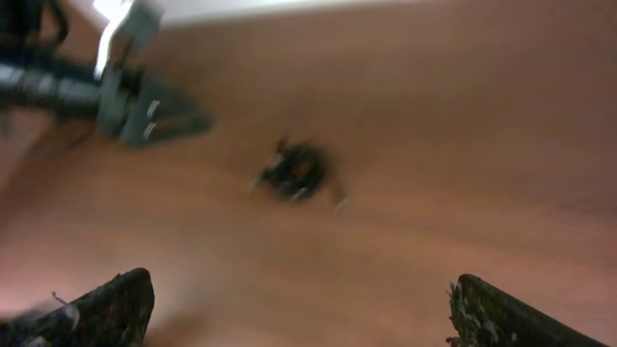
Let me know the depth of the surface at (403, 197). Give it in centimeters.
About 44 centimetres

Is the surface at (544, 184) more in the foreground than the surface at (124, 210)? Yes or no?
Yes

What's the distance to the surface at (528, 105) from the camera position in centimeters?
About 44 centimetres

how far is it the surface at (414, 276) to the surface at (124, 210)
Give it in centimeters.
About 54 centimetres

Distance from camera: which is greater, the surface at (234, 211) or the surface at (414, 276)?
The surface at (234, 211)

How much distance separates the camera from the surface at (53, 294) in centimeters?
About 57 centimetres

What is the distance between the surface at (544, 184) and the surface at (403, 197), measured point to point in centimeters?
About 17 centimetres

